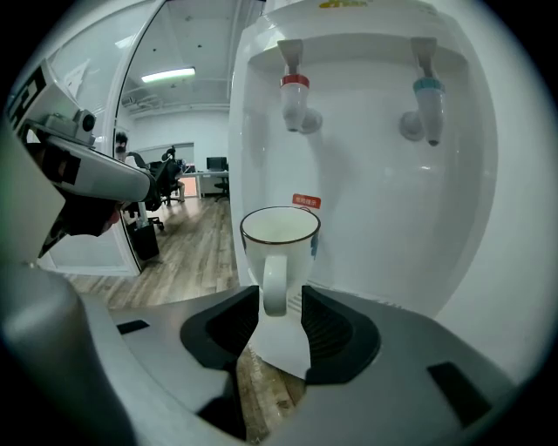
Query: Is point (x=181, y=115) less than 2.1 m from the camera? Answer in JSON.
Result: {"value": false}
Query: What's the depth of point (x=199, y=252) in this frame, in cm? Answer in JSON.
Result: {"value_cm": 100.2}
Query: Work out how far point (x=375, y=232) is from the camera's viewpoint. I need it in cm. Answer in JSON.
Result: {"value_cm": 12.3}
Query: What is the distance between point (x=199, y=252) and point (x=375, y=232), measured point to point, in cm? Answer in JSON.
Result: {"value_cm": 120.6}
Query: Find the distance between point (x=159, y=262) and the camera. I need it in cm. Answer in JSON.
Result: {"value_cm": 80.3}
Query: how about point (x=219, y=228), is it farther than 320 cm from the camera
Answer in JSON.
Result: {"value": false}
